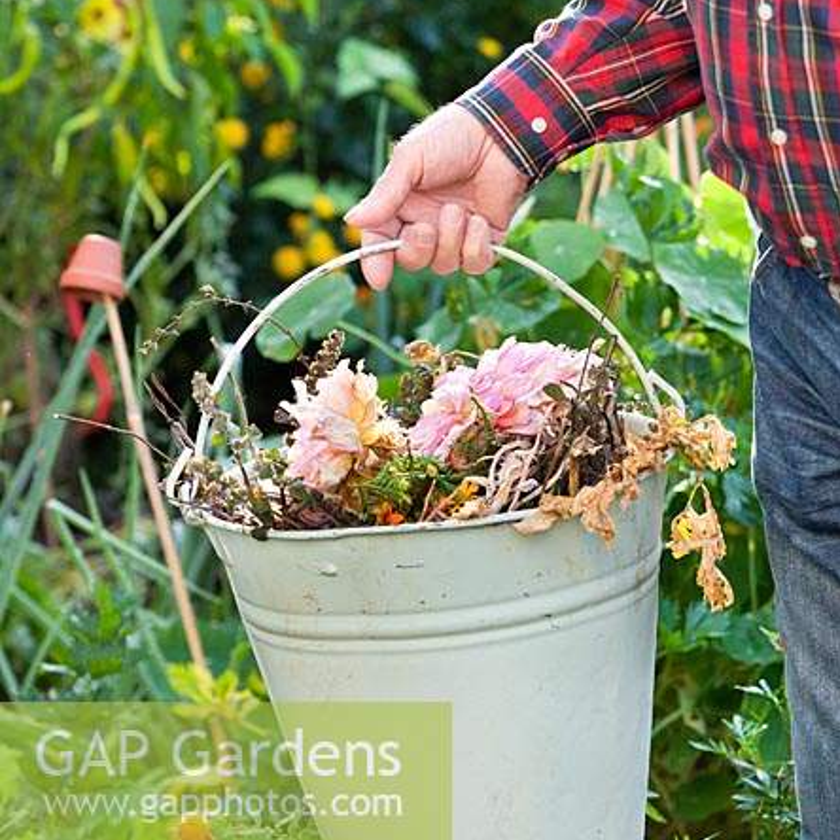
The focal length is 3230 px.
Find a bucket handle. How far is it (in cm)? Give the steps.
Location: (502, 252)
Endpoints: (229, 347), (612, 324)
Apparent size = sqrt((612 - 229)**2 + (347 - 324)**2) = 384 px
Actual size ~ 25.0 cm
Distance from the camera = focal length * actual size / apparent size = 3230 * 25.0 / 384 = 210.3 cm
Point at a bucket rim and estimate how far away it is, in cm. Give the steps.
Location: (386, 530)
Endpoints: (193, 526), (663, 473)
Apparent size = sqrt((663 - 193)**2 + (526 - 473)**2) = 473 px
Actual size ~ 30.1 cm
Distance from the camera = focal length * actual size / apparent size = 3230 * 30.1 / 473 = 205.5 cm
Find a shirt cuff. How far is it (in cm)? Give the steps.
Location: (530, 112)
Endpoints: (492, 70), (568, 154)
Apparent size = sqrt((568 - 492)**2 + (154 - 70)**2) = 113 px
Actual size ~ 7.5 cm
Distance from the camera = focal length * actual size / apparent size = 3230 * 7.5 / 113 = 214.4 cm
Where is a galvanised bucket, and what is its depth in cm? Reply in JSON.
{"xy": [500, 687], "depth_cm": 203.1}
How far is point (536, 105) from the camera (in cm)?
215.8
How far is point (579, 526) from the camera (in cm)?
202.5
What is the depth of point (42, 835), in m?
2.64
